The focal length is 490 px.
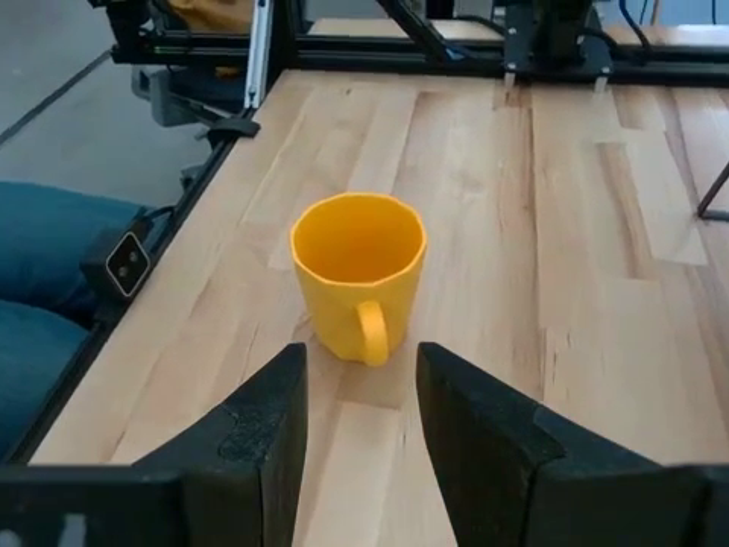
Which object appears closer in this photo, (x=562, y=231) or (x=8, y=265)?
(x=562, y=231)

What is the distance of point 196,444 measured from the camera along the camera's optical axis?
6.0 centimetres

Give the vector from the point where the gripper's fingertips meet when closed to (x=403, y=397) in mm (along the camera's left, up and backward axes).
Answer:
(-26, -68, -243)

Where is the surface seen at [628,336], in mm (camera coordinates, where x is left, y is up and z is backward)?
(-196, -47, -387)

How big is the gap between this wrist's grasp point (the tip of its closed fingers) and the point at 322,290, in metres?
0.200

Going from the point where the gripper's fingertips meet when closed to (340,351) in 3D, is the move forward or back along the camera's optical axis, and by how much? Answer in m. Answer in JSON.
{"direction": "forward", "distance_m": 0.253}

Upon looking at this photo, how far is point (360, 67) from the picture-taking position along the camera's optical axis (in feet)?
2.252

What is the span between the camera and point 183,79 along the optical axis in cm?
125.0

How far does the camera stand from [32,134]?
2099mm

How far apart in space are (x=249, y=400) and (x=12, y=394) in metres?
0.505

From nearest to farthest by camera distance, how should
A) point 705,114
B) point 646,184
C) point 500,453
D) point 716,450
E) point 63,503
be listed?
point 63,503
point 500,453
point 716,450
point 646,184
point 705,114

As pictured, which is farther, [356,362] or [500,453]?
[356,362]

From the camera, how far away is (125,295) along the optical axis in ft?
1.312

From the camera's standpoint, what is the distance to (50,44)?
2.772m

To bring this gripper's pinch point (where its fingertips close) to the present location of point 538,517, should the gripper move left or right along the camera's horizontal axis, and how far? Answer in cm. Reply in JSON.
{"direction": "right", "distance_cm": 2.1}

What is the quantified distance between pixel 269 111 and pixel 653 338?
19.11 inches

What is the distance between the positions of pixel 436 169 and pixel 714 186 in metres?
0.244

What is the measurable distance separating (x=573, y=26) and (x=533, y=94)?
0.088 metres

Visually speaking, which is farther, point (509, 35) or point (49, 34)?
point (49, 34)

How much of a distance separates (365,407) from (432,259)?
15.6 cm

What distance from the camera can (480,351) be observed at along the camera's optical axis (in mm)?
379

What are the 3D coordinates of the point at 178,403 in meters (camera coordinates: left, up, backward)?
(0.137, -0.095, -0.349)

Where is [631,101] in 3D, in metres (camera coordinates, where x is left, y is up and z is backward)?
(-0.315, 0.205, -0.617)

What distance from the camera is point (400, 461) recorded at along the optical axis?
322 millimetres

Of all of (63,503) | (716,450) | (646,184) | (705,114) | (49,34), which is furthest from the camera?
(49,34)

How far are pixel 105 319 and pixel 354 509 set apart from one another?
10.13 inches

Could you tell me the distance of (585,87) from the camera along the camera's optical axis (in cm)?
64.2
